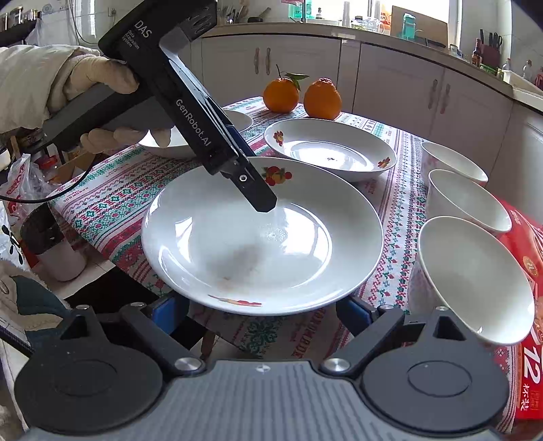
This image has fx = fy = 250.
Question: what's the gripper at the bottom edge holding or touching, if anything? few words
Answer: A large white dish

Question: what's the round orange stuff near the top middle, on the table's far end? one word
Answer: Oranges

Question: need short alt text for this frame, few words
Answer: Robot grippers and white dishes on a table

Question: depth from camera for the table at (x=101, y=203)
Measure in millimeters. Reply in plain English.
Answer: Roughly 248mm from the viewpoint.

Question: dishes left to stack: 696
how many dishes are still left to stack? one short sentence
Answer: There are 696 dishes left to stack.

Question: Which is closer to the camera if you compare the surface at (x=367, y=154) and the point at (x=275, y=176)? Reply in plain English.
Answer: The point at (x=275, y=176) is closer to the camera.

